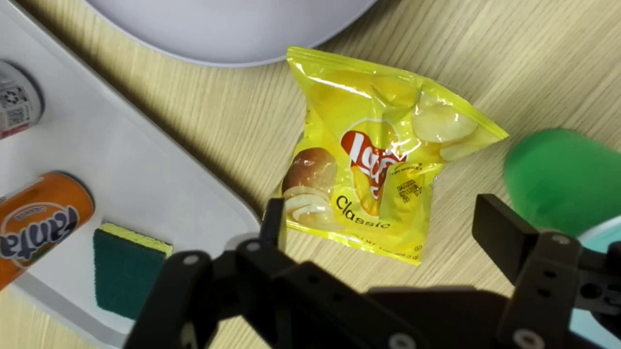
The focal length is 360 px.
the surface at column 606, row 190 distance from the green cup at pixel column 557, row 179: 27 mm
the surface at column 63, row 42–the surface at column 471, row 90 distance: 295 mm
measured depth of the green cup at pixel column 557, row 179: 184 mm
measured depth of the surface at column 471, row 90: 228 mm
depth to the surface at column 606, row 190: 157 mm
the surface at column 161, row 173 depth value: 302 mm
